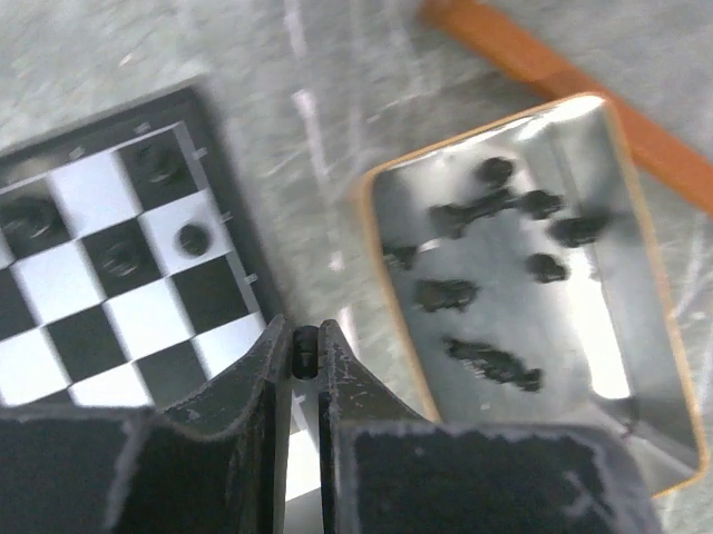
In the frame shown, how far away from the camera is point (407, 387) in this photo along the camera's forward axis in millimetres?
264

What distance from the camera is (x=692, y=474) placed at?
0.238m

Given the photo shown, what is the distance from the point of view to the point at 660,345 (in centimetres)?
23.7

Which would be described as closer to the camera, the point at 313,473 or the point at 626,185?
the point at 626,185

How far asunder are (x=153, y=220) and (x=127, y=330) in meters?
0.054

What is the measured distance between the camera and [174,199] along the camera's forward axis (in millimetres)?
221

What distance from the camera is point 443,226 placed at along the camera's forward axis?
0.254 m

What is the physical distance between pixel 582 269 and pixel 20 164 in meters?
0.287

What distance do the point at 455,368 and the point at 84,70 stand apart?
0.794 ft

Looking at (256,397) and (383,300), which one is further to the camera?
(383,300)

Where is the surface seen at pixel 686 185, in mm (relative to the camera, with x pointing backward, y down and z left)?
(-248, -41, -164)

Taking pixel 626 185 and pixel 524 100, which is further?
pixel 524 100

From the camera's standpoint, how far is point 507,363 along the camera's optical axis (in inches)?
10.15

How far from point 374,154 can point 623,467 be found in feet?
0.748

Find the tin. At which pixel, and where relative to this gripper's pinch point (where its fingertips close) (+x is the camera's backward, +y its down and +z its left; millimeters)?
(583,335), offset (-124, 20, -140)

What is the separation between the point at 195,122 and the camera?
8.66 inches

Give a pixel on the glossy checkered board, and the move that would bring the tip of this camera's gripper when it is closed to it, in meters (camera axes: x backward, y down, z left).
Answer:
[41, 358], offset (-0.070, 0.025, 0.135)

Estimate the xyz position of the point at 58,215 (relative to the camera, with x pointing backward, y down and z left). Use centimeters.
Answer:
(-21.4, -2.4, 13.8)

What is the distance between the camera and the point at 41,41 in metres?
0.221
